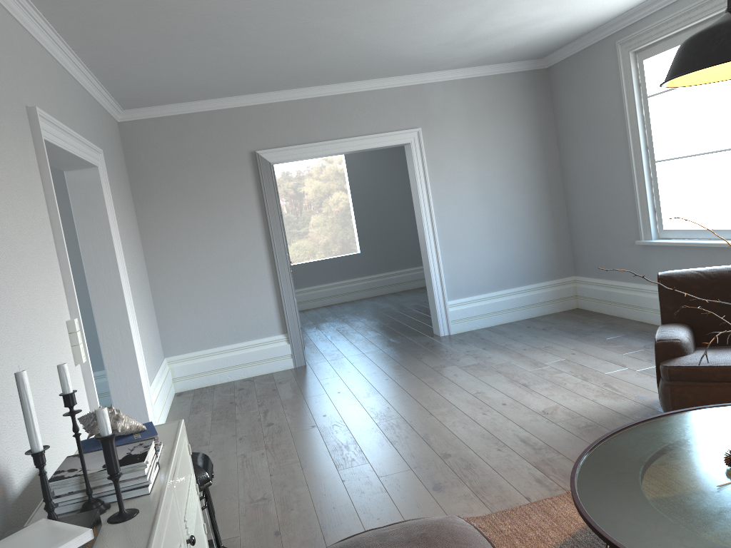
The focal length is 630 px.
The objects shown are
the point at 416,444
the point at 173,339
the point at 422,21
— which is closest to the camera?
the point at 416,444

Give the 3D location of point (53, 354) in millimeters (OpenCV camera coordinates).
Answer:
(-1350, 369, 2742)

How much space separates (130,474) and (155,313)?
4548mm

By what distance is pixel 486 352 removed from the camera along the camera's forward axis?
576 cm

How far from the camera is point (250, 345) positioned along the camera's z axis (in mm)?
6333

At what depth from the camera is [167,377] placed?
5.83 metres

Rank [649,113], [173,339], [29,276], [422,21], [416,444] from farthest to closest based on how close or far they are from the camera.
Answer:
[173,339] → [649,113] → [422,21] → [416,444] → [29,276]

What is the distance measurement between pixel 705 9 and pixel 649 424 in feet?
11.8

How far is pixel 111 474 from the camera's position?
1.66 m

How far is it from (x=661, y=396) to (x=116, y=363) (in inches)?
142

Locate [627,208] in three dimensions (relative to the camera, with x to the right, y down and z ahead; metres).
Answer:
(2.46, -0.57, 5.93)

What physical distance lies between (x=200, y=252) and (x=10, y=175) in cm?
360

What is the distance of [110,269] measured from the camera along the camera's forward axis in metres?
4.57

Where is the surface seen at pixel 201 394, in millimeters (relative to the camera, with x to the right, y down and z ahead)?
(-1537, 1174, 5939)

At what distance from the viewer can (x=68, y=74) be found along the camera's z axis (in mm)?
4146

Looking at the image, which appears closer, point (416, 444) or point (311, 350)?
point (416, 444)

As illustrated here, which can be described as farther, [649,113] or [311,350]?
[311,350]

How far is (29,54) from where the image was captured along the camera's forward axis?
3.26m

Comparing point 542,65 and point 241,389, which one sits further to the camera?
point 542,65

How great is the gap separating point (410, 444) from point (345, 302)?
675cm

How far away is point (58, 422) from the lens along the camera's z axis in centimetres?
264

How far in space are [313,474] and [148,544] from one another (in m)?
2.23

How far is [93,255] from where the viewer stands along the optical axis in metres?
4.54
